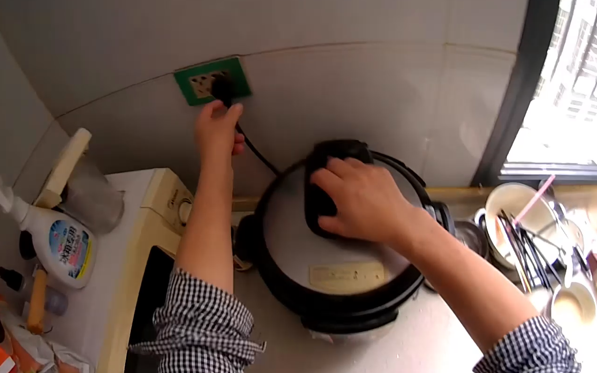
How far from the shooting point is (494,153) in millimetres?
472

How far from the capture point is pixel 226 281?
0.283 m

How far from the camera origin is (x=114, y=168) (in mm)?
659

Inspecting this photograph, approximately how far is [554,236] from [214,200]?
66.9 cm

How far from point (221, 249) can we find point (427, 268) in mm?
212

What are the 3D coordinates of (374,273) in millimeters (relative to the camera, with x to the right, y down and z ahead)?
(89, 101, 320)

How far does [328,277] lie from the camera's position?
0.327 m

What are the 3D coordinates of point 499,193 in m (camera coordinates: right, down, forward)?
(0.445, 0.010, 0.528)

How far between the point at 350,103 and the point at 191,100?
293mm

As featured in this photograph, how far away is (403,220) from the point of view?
0.284 meters

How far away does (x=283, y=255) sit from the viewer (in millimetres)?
357

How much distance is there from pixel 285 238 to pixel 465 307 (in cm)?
23.3

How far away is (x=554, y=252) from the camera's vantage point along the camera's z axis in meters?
0.411

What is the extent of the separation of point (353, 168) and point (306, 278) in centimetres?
14.2

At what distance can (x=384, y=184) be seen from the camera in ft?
1.017

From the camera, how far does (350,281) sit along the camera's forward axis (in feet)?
1.047

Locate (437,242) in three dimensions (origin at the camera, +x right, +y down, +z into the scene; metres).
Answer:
(0.137, 0.054, 0.258)

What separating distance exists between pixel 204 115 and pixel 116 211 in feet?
0.664
